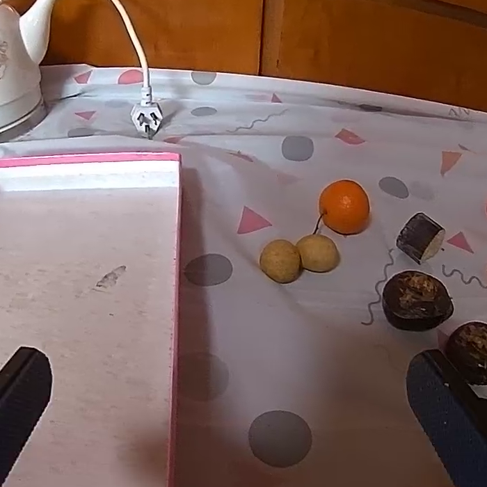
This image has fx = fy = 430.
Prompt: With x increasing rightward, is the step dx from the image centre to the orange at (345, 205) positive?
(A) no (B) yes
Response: B

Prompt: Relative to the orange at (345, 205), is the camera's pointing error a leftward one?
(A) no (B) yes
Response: B

